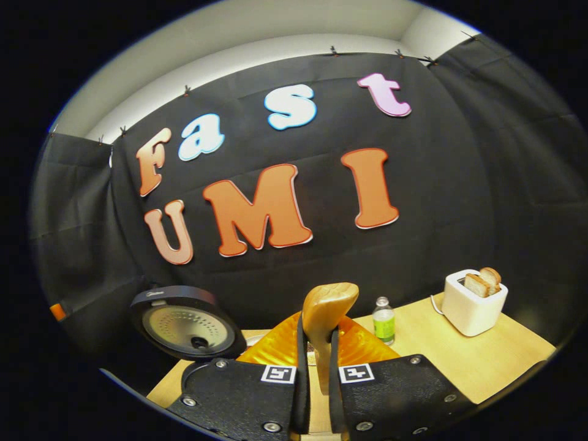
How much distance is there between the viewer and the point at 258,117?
2.137ft

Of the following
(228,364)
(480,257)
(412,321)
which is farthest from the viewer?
(480,257)

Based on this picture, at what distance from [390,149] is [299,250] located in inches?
20.90

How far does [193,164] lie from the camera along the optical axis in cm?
70.3

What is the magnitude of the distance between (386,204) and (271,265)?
48.5cm

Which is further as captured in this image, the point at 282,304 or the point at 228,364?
the point at 282,304

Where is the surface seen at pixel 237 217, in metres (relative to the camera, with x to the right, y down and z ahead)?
(-0.206, -0.012, 0.690)

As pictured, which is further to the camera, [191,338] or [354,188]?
[354,188]

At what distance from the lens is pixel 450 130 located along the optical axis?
53.4 cm

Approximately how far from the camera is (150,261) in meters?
0.843

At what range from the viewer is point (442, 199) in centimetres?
57.9

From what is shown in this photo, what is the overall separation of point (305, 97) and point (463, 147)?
0.694 metres

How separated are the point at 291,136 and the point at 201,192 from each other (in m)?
0.412

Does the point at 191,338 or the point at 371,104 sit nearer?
the point at 191,338

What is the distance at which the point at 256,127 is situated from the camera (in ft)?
2.152

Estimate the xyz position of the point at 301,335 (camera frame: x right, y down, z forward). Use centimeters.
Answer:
(0.3, 7.7, 9.7)

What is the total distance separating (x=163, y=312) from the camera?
0.848 feet

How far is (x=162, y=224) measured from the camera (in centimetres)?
76.6

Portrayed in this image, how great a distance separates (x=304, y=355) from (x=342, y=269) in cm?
63.2

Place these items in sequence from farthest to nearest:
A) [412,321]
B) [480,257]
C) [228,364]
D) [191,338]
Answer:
1. [480,257]
2. [412,321]
3. [191,338]
4. [228,364]

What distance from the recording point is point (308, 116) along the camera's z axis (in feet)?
2.063

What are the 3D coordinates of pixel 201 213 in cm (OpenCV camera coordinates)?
(-36.5, -3.3, 71.3)

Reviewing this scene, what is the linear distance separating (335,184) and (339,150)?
0.446ft
